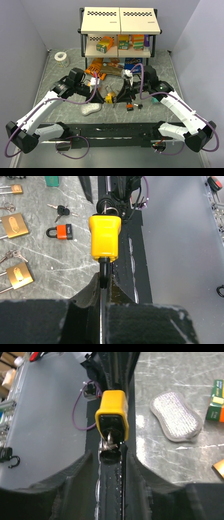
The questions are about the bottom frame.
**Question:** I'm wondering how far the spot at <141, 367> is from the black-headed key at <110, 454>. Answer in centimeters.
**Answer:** 46.8 centimeters

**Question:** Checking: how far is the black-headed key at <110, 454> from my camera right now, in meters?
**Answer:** 0.158 meters

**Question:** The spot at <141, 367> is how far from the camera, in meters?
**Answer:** 0.543 meters

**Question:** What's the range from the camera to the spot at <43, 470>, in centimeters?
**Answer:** 53.6 centimeters

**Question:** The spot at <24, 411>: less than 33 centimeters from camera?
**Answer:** No

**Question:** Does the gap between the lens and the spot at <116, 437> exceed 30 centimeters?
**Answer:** No

